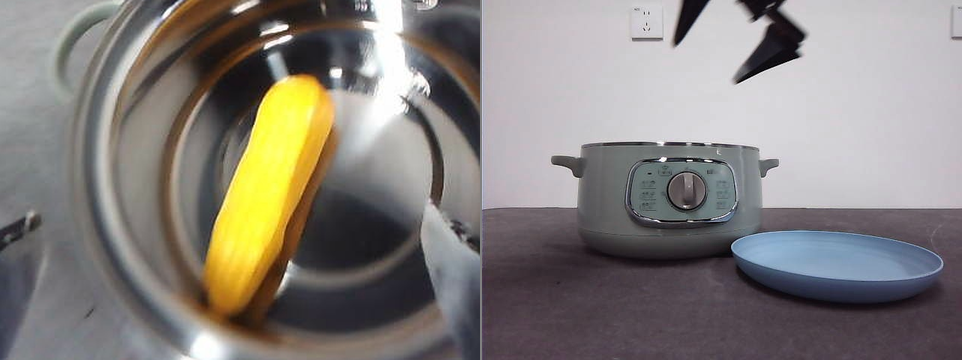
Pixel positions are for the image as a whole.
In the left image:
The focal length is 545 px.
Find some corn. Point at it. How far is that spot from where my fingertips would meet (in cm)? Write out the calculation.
Where the fingertips would meet: pixel (238, 228), depth ≈ 13.4 cm
Corn: pixel (267, 192), depth ≈ 29.1 cm
Forward = object depth - fingertip depth = 29.1 - 13.4 = 15.7 cm
Right of the fingertips ≈ 1.5 cm
Down from the fingertips ≈ 1.1 cm
Total distance = √(forward² + right² + down²) = √(15.7² + 1.5² + 1.1²) = 15.8 cm
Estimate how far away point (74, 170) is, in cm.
26.9
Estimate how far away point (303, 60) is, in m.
0.35
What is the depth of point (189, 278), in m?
0.29
